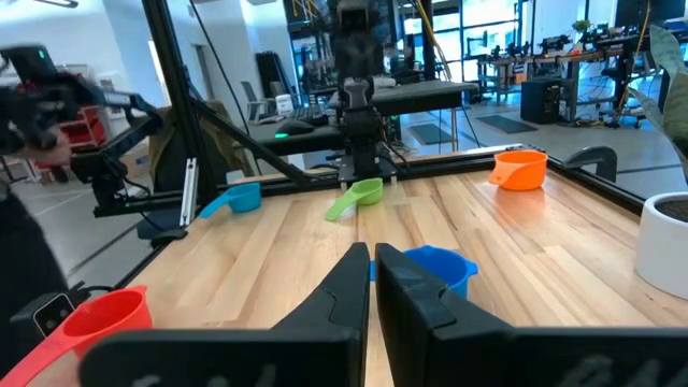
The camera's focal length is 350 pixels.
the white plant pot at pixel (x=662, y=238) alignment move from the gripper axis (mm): 294 right, 97 down
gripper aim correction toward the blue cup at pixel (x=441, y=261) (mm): 95 right, 140 down
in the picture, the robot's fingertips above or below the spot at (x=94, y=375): above
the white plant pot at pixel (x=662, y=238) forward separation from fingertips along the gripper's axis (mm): 198
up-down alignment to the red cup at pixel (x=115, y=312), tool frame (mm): 194 down
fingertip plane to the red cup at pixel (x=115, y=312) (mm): 210
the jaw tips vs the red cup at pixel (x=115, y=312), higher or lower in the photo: higher
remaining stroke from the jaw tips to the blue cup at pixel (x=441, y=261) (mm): 227
